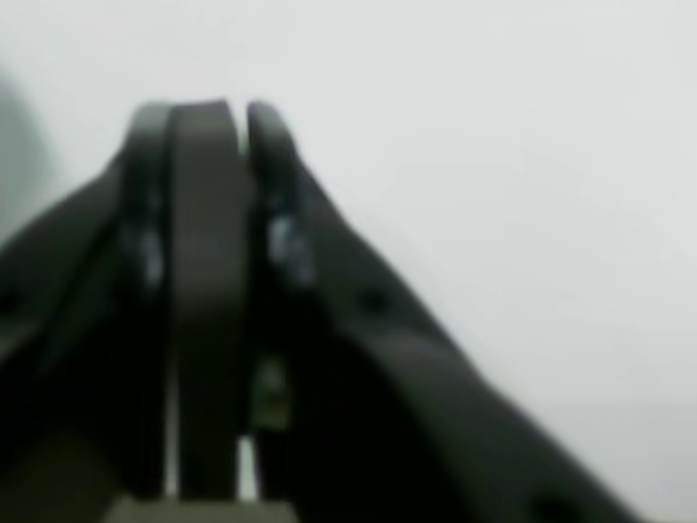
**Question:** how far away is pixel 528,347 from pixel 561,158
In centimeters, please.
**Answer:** Close to 3.5 centimeters.

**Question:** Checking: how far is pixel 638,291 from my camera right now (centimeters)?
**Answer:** 17.5 centimeters or so.

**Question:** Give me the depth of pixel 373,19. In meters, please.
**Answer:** Pixel 373,19 sits about 0.162 meters away.

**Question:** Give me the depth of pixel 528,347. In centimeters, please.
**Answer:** It's roughly 17.7 centimeters from the lens.

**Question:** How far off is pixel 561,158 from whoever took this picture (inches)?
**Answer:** Maybe 6.7 inches.

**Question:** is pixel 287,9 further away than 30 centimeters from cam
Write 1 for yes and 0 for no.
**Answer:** 0

